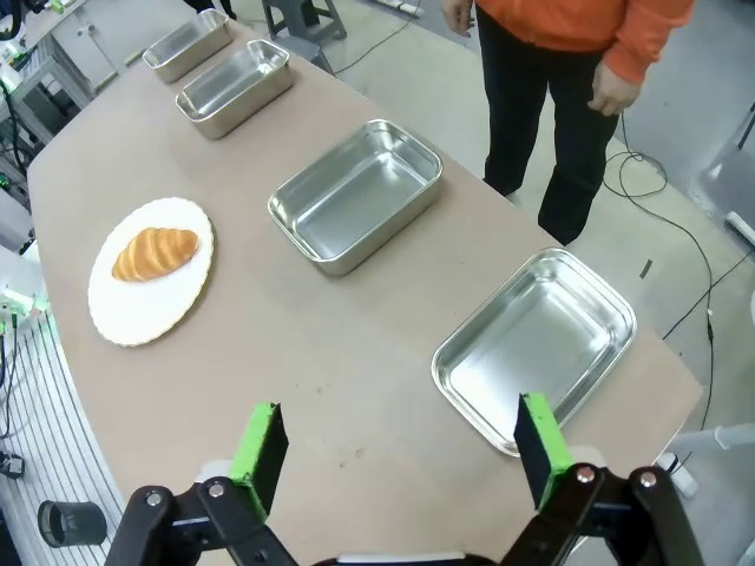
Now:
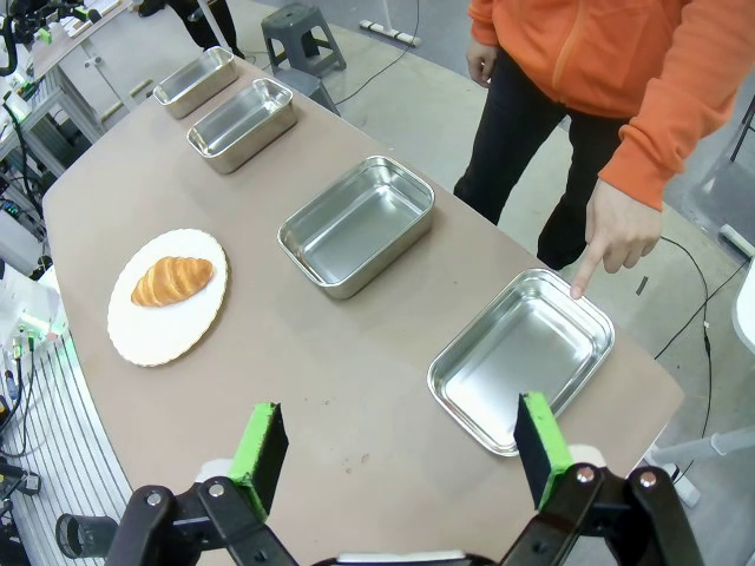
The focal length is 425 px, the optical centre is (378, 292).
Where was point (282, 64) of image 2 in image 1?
[281, 32]
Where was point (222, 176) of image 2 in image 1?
[211, 141]
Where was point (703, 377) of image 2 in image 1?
[705, 366]
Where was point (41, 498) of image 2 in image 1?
[25, 481]
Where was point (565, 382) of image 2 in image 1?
[580, 374]
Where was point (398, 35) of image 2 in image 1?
[401, 6]
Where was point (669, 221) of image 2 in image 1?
[674, 204]
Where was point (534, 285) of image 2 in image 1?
[550, 267]
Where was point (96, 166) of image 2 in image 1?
[82, 134]
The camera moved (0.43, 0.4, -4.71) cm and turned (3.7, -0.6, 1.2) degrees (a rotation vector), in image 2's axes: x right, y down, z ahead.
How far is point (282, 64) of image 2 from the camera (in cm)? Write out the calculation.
Match in image 1: (281, 32)
Lens distortion: too large to triangulate
Depth by eye: about 228.4 cm
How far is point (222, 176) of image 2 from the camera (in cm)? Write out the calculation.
Match in image 1: (211, 141)
Lens distortion: too large to triangulate
Depth by eye: about 67.7 cm
